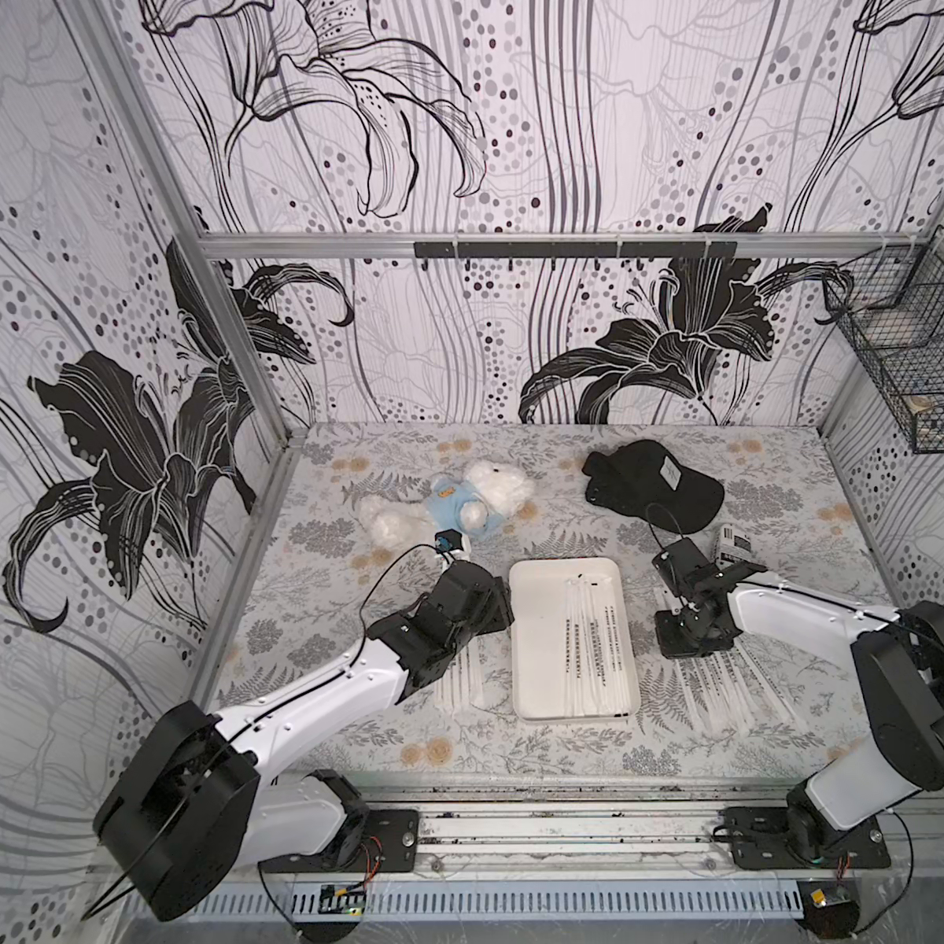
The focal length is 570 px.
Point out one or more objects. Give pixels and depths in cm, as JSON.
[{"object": "white slotted cable duct", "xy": [702, 902], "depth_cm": 71.2}, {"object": "black baseball cap", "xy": [643, 480], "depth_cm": 107.4}]
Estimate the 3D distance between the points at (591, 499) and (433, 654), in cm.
57.6
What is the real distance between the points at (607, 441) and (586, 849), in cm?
74.8
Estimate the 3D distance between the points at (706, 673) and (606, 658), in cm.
15.4
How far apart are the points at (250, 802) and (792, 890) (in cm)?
65.5
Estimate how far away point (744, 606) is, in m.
0.648
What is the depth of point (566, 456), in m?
1.201
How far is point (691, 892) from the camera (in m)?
0.719
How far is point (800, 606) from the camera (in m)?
0.572
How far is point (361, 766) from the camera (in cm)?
81.9
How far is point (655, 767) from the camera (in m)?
0.812
